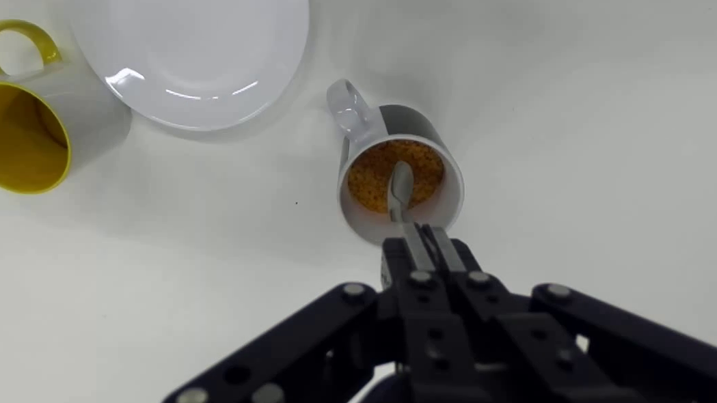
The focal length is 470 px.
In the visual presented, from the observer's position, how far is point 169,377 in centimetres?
52.8

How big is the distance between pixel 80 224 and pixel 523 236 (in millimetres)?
431

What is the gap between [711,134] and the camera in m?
0.41

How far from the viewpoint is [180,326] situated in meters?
0.50

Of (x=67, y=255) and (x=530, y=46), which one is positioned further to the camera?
(x=67, y=255)

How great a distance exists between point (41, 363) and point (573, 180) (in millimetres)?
602

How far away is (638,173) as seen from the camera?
0.43m

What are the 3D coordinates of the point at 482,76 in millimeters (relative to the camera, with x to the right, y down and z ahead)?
(102, -103, 393)

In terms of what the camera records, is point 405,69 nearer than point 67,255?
Yes

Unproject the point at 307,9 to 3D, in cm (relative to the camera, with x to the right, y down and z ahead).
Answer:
(-3.9, -14.6, 35.3)

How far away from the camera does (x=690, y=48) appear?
0.39 meters

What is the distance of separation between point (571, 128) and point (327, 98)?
0.21m

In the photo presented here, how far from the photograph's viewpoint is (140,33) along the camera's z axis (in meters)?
0.37

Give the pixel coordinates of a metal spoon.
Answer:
[402, 185]

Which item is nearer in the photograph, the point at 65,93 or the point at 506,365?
the point at 506,365

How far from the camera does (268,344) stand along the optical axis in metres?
0.10

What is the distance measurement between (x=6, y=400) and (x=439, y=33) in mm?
642

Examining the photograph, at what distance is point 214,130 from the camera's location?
393 mm
